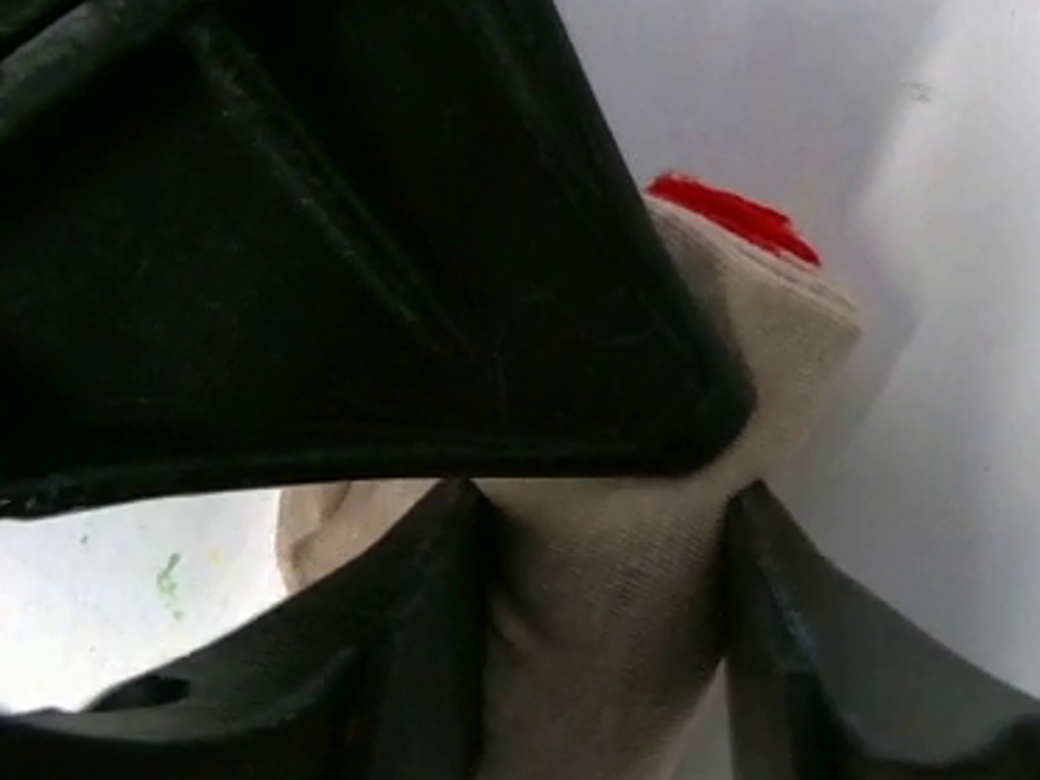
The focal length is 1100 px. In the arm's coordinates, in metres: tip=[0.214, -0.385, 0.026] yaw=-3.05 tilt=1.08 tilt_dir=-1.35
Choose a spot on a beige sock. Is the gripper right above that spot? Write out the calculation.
Beige sock: pixel (608, 613)
Going straight down, the gripper lands at: (612, 492)
Error right in the picture: about 0.005 m
Error up in the picture: about -0.015 m
Picture right, in the arm's axes = (cos(yaw), sin(yaw)) = (cos(-3.05), sin(-3.05)) = (-0.996, -0.091)
Picture up, in the arm's axes = (-sin(yaw), cos(yaw)) = (0.091, -0.996)
Move = error right * picture right + error up * picture up = 0.005 * (-0.996, -0.091) + (-0.015) * (0.091, -0.996) = (-0.006, 0.014) m
New position = tip + move = (0.214, -0.385) + (-0.006, 0.014) = (0.208, -0.371) m
Distance to move = sqrt((-0.006)^2 + 0.014^2) = 0.015 m
Lined up (within 0.02 m)? 0.015 < 0.02, so yes
